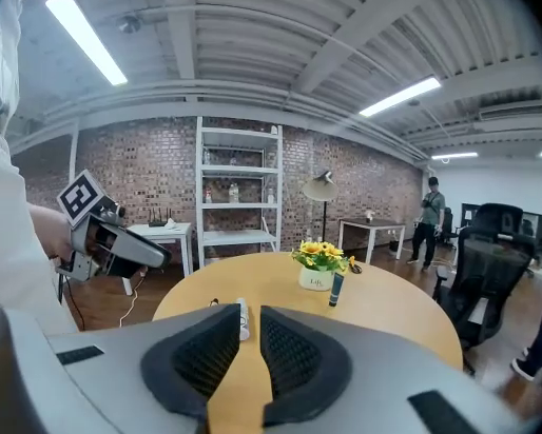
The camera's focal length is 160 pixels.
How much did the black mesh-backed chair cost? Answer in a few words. Can't tell from the photo.
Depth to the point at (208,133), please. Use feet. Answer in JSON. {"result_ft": 5}
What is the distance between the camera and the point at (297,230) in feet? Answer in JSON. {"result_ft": 9}
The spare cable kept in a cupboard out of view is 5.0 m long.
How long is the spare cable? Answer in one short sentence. The spare cable is 5.0 m long.
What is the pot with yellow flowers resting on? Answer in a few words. The round yellowish table.
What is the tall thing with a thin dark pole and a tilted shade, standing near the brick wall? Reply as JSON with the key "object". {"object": "floor lamp"}
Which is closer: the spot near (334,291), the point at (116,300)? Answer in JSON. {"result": "spot near (334,291)"}
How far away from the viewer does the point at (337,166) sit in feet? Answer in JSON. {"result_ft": 10}
